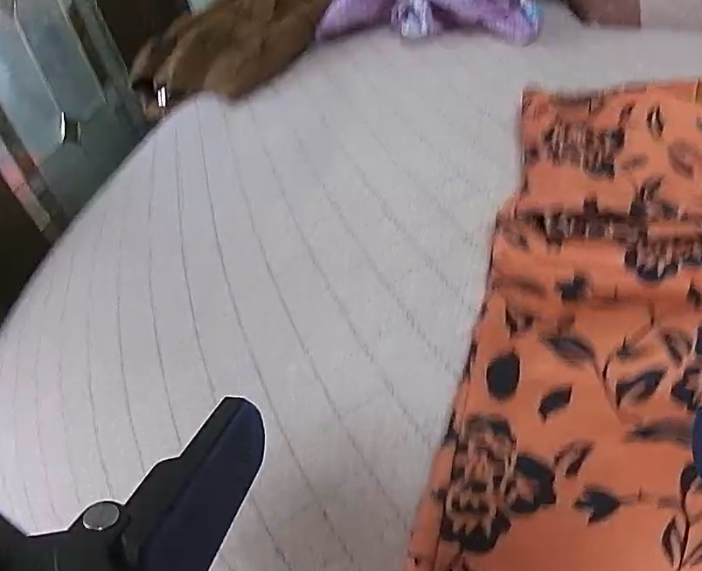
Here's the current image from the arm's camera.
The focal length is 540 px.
direct distance the surface at [229, 52]–the surface at [276, 422]: 55.3 centimeters
depth to the surface at [450, 305]: 33.6 centimeters
the surface at [229, 52] range from camera: 68.1 centimeters
